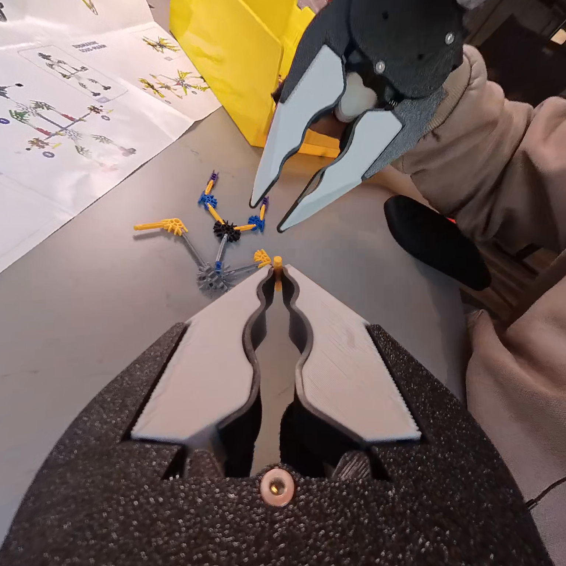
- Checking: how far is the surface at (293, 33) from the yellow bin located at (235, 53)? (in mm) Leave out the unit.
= 252
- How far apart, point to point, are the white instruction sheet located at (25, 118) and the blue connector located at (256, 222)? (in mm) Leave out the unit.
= 185
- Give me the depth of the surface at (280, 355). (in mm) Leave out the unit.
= 202
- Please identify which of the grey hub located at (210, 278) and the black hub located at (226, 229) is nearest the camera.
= grey hub
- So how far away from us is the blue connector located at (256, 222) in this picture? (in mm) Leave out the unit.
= 274
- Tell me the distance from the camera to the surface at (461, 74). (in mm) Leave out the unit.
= 243
